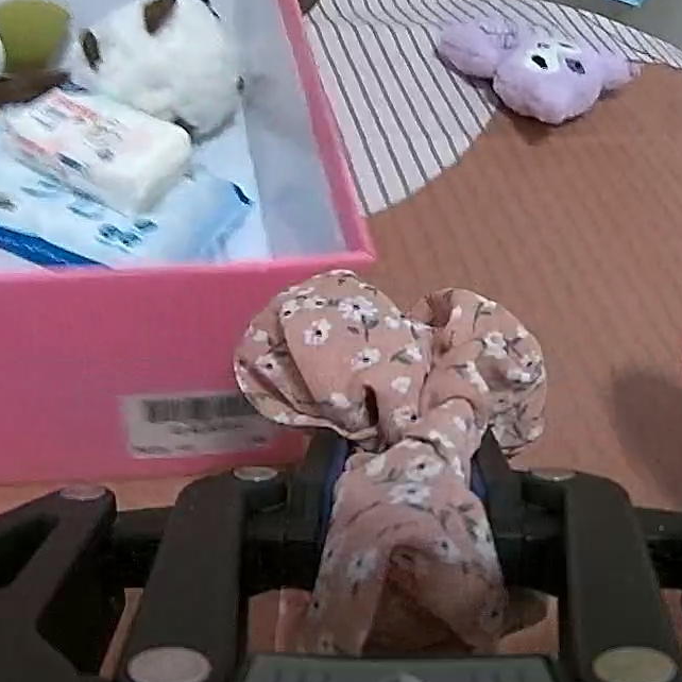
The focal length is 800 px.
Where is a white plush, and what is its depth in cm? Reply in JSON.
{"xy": [160, 51], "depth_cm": 34.2}
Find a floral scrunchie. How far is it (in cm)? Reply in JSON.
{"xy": [414, 387], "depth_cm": 13.8}
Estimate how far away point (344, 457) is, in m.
0.127
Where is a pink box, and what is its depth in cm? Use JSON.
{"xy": [43, 372], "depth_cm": 20.4}
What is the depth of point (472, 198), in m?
0.410
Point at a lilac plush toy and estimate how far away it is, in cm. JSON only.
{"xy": [549, 80], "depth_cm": 44.5}
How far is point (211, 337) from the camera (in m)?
0.210
